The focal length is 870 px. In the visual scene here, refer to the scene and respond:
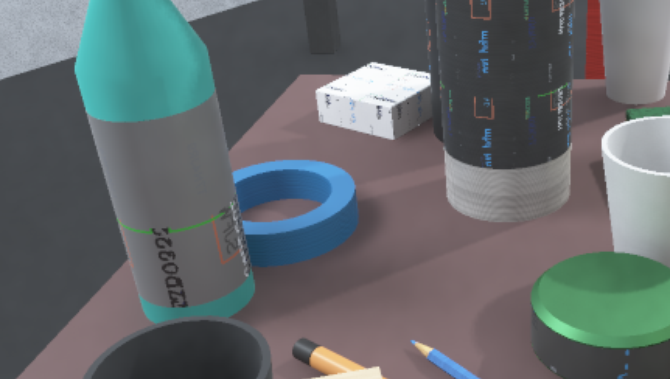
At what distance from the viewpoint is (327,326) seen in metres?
0.499

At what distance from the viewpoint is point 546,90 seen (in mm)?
540

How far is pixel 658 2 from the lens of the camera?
0.678 meters

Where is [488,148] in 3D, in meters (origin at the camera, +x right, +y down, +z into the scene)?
(0.099, -0.027, 0.558)

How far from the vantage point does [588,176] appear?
0.624 m

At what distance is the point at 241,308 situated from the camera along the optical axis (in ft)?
1.727

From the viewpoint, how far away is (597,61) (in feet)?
6.195

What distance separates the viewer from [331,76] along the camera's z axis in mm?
866

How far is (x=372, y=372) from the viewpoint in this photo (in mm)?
399

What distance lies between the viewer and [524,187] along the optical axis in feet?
1.858
